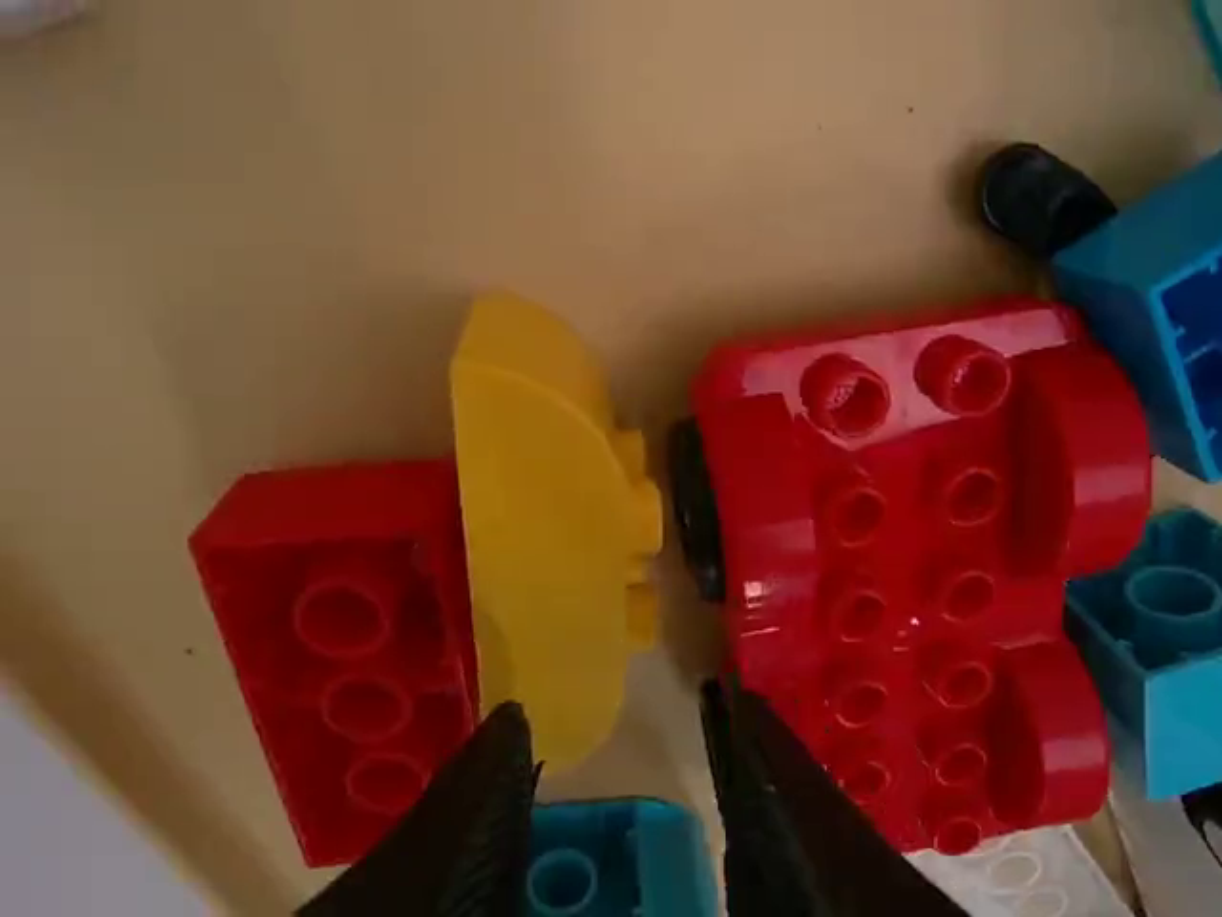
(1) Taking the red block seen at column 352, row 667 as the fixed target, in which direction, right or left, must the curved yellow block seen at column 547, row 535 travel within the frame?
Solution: Left
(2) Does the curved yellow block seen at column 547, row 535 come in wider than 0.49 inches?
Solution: Yep
